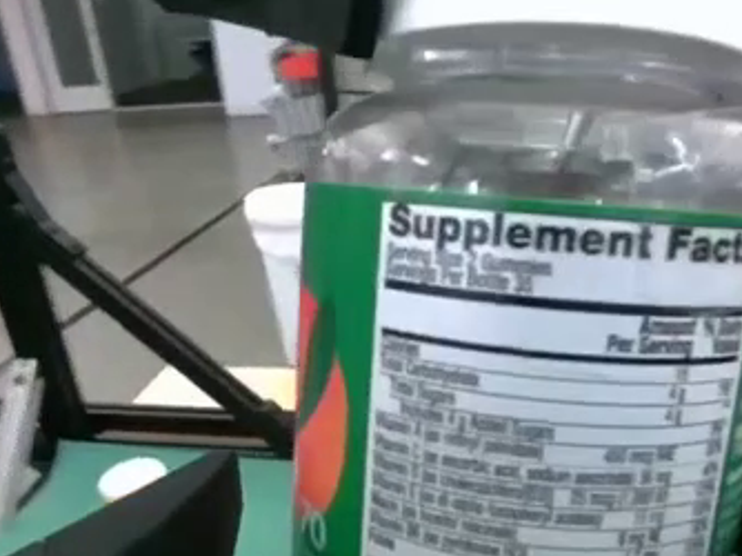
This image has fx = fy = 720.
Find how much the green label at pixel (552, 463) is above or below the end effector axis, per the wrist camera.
up: 0.019 m
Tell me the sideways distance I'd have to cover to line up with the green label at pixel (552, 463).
right: 0.004 m
